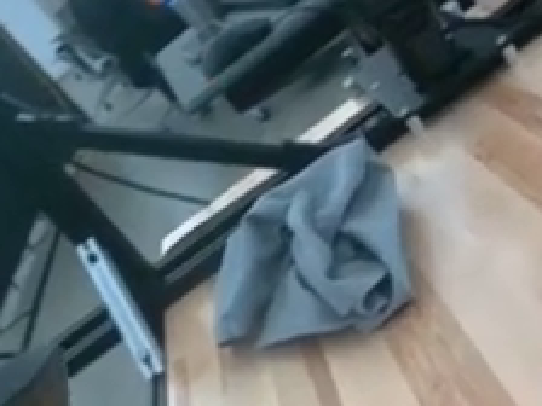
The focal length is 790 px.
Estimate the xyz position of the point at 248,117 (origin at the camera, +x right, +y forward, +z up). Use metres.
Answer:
(-0.037, 1.194, 0.129)

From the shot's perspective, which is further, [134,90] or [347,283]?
[134,90]

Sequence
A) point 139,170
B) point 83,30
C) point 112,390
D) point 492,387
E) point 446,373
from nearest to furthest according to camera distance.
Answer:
point 492,387 < point 446,373 < point 112,390 < point 139,170 < point 83,30

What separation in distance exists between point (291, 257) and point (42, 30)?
4861mm

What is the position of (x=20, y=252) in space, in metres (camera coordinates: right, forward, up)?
(-1.472, 4.530, -0.292)

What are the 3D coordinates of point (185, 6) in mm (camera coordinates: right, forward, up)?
(-167, 1514, 377)

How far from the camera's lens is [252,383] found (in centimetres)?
59.2

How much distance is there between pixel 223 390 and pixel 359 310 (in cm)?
14.2

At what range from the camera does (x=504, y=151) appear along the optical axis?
24.71 inches

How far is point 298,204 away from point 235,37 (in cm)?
61.7

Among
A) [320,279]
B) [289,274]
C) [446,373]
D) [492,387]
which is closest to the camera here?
[492,387]

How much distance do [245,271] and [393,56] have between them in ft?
0.935

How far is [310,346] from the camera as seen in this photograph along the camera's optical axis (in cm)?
58.1

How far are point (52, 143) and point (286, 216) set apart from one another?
0.852ft

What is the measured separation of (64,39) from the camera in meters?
5.097

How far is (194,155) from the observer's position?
0.741 metres

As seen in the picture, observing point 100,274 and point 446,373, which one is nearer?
point 446,373

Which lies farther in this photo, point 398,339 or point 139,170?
point 139,170

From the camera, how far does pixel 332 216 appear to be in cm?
59.8

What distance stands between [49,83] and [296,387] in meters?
4.959

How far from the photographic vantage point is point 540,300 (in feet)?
1.537

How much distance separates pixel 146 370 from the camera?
69.9cm

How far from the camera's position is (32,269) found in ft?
14.726
